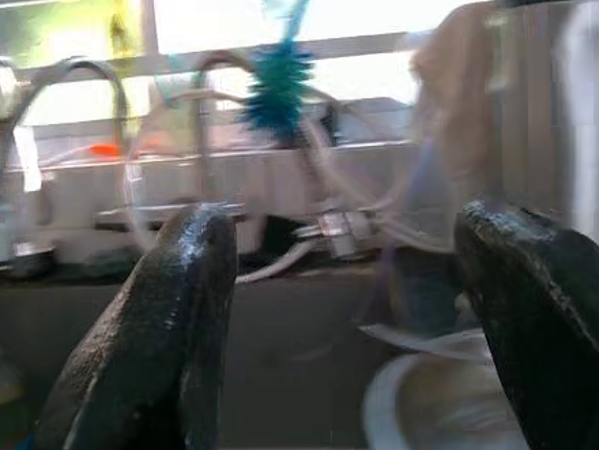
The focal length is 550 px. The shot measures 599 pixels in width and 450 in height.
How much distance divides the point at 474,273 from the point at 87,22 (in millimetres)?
710

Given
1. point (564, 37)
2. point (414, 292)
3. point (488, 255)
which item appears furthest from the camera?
point (414, 292)

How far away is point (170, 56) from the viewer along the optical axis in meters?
0.673

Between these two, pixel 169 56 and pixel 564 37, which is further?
pixel 169 56

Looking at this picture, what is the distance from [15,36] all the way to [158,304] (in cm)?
76.7

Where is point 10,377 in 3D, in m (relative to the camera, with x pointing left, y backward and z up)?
(0.347, -0.658, -0.181)

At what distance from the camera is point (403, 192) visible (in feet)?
1.716

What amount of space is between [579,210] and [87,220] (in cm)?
57.6

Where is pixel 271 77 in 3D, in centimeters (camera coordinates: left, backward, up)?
(2.5, -47.0, 13.0)

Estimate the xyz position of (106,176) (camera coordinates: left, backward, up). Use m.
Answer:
(0.245, -0.684, 0.062)

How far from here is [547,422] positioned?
0.242 ft

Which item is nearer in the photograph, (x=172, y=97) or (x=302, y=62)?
(x=302, y=62)

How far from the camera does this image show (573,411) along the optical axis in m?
0.067

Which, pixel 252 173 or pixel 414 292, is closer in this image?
pixel 414 292

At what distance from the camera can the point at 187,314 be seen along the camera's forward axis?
6.6 cm

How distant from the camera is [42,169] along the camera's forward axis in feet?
2.315

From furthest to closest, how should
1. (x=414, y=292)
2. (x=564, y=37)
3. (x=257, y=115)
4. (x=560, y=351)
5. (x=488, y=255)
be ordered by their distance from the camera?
(x=414, y=292), (x=257, y=115), (x=564, y=37), (x=488, y=255), (x=560, y=351)

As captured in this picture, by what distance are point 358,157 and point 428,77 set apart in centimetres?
14.9

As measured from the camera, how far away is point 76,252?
2.334ft

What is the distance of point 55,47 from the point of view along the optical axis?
69.1 centimetres

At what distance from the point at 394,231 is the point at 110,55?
42.1 centimetres

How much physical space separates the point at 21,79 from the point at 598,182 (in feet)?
2.195

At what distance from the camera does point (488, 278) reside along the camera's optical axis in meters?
0.090
